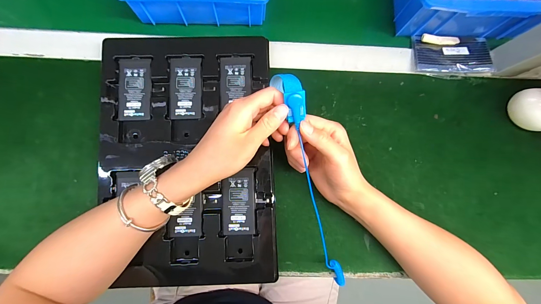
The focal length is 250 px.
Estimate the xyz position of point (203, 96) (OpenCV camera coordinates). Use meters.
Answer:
(-0.093, -0.077, 0.345)

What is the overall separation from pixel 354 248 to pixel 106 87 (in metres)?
0.411

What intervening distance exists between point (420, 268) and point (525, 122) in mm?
274

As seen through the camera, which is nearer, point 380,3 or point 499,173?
point 499,173

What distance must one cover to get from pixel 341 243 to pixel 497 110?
1.051ft

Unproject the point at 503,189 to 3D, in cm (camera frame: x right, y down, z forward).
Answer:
(35.2, 5.7, 37.4)

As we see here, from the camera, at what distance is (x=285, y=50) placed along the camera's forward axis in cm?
38.1

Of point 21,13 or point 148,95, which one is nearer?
point 148,95

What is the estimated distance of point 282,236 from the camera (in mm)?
350

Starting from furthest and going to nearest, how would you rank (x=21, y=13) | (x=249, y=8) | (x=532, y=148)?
(x=21, y=13) > (x=532, y=148) > (x=249, y=8)

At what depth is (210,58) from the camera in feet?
1.136

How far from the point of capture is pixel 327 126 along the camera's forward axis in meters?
0.291

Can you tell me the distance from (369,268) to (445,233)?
108mm

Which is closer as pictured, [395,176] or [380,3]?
[395,176]

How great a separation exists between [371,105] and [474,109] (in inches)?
6.57

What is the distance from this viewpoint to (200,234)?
0.323 metres

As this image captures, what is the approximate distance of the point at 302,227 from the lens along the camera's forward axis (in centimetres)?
35.2

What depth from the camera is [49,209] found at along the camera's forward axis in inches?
13.36

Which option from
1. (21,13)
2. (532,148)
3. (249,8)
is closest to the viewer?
(249,8)

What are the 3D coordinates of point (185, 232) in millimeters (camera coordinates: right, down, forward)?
(-111, 105, 324)

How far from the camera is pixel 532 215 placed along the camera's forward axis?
1.222 feet

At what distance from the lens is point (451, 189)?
36.9 cm

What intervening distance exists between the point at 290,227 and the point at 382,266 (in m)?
0.141
